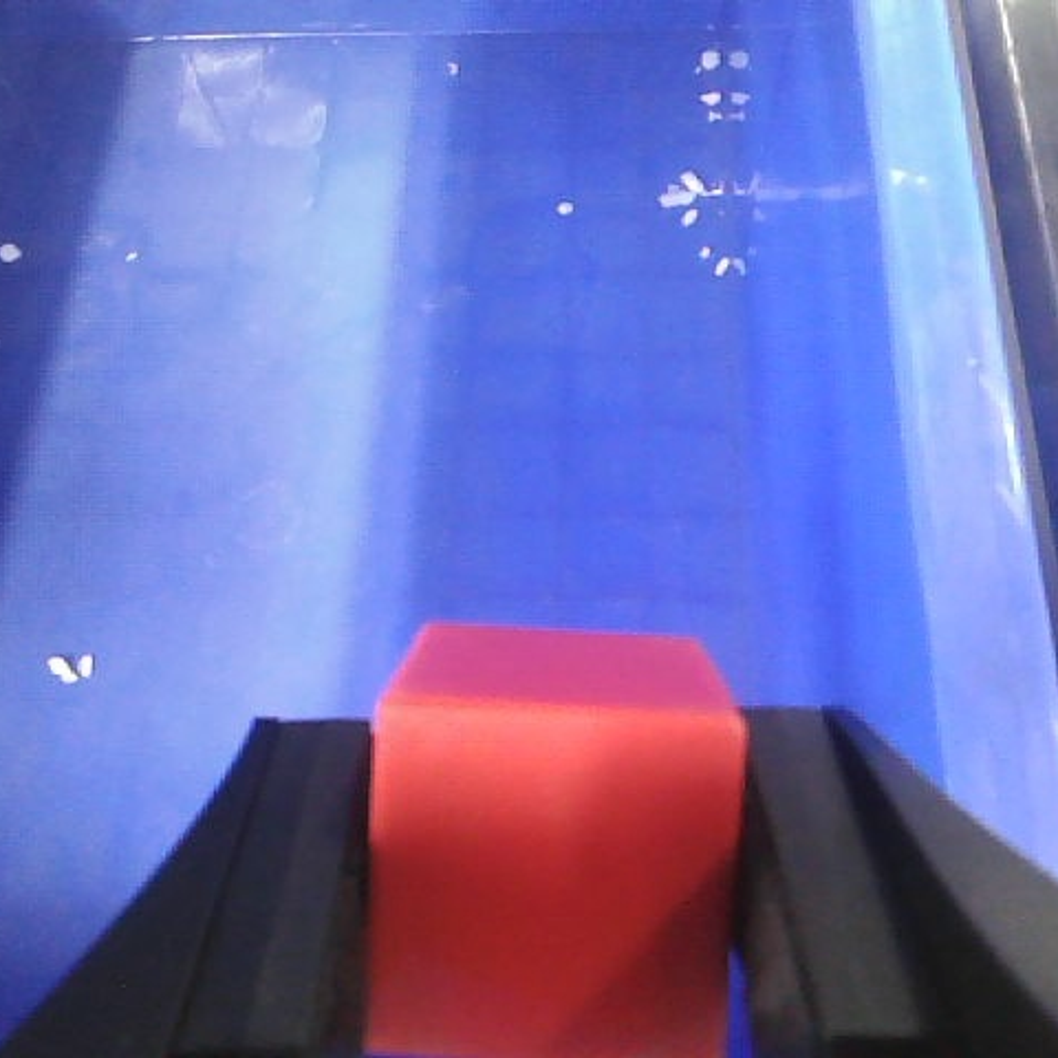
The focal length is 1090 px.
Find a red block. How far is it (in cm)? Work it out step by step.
Location: (560, 770)
Edges: (371, 836), (735, 856)
Size in pixels = sqrt((735 - 371)^2 + (856 - 836)^2) = 365 px
True size: about 3.2 cm
Depth = focal length * true size / size in pixels = 1090 * 3.2 / 365 = 9.6 cm
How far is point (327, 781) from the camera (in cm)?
9.7
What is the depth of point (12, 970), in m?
0.303
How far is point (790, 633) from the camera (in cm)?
33.3
